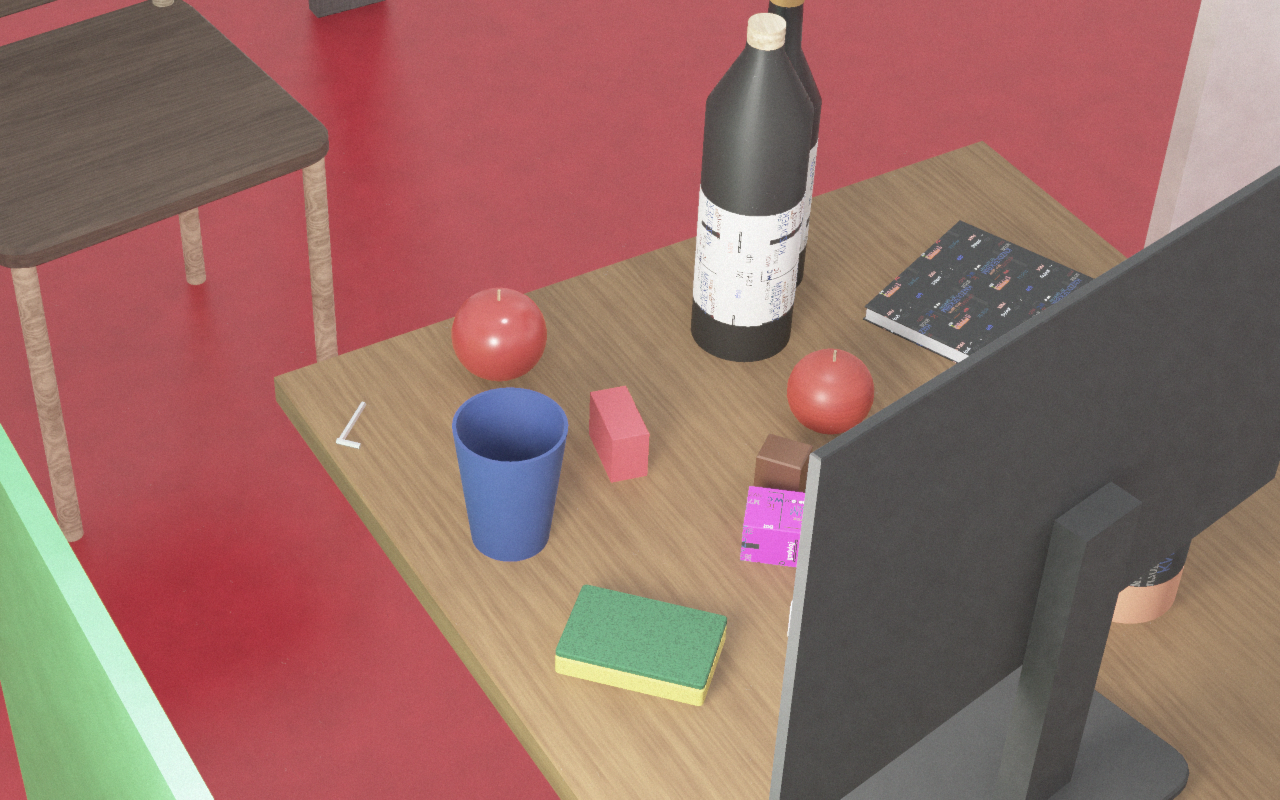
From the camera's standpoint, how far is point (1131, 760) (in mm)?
1560

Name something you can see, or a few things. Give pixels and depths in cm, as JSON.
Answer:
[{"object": "block", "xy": [782, 464], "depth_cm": 172.7}]

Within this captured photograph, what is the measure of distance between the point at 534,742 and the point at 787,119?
21.08 inches

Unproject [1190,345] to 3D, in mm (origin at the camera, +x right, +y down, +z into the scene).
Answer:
(341, -34, 1361)

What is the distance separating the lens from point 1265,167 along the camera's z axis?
294.3 cm

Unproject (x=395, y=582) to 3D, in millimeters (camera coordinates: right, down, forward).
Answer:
(-305, 228, 2736)

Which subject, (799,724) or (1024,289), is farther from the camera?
(1024,289)

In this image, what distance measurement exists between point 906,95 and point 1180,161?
0.843m

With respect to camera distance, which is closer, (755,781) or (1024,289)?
(755,781)

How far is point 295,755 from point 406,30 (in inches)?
62.39

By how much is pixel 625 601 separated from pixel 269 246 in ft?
5.703

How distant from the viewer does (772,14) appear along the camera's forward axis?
1736 millimetres

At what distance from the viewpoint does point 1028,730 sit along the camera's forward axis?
4.802 feet

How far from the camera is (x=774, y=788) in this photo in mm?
1289

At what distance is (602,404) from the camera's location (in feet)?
5.823

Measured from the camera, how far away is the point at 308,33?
370.2 cm

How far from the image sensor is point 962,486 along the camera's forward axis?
124.2cm

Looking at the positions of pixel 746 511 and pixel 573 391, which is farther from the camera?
pixel 573 391
